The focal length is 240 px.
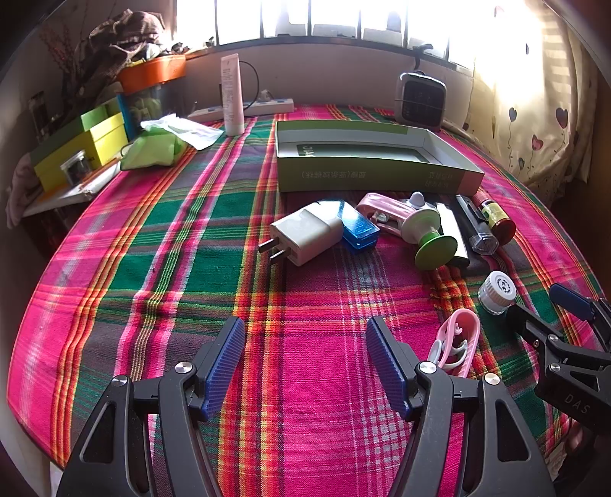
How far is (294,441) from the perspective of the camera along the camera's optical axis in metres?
0.083

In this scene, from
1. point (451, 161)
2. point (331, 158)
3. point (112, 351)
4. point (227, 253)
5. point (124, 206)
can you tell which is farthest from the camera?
point (451, 161)

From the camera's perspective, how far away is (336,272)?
0.150 meters

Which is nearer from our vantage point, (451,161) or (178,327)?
(178,327)

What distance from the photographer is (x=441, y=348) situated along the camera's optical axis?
98 millimetres

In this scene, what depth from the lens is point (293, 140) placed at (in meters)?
0.304

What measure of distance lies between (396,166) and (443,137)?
0.368 meters

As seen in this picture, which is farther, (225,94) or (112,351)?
(225,94)

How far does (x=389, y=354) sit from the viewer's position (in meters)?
0.082

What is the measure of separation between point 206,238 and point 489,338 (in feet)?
0.714

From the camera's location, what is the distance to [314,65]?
495mm

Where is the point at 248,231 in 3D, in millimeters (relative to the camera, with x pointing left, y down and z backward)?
(44, -22, -177)

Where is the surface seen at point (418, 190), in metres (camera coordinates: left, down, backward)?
(-0.120, -0.074, -0.220)

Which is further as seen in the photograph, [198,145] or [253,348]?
[198,145]

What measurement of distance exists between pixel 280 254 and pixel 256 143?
0.241m

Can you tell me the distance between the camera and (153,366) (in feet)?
0.337

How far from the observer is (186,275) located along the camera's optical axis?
0.147m

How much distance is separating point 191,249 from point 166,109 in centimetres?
61.7

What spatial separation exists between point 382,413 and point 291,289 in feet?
0.288

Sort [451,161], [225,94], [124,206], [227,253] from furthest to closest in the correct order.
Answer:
[225,94] → [451,161] → [124,206] → [227,253]

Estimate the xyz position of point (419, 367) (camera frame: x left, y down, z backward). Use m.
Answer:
(-0.041, 0.038, -0.070)

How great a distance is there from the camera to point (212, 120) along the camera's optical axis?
44.5 cm

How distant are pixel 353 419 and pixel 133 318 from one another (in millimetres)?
144
